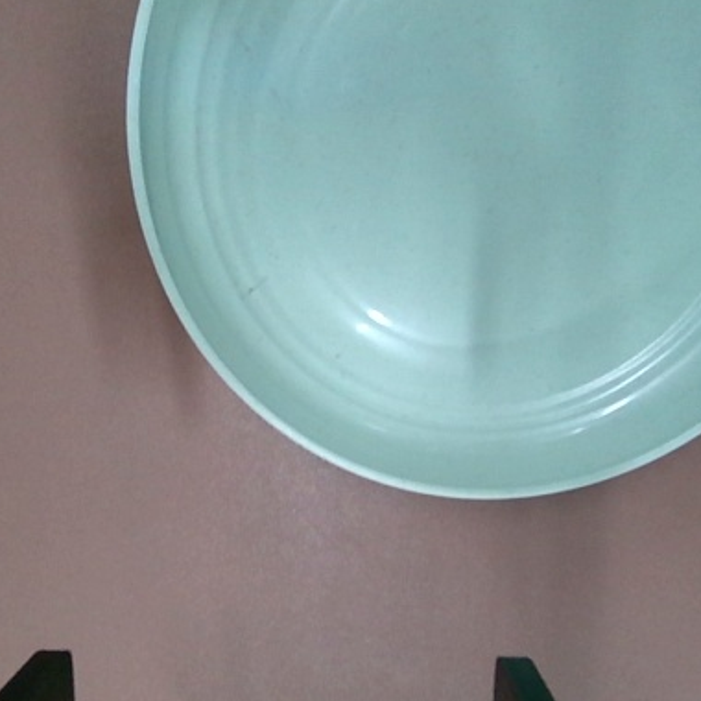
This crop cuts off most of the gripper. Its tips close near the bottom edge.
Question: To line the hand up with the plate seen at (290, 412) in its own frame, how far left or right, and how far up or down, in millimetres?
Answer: left by 2; up by 62

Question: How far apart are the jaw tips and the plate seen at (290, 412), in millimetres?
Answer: 86

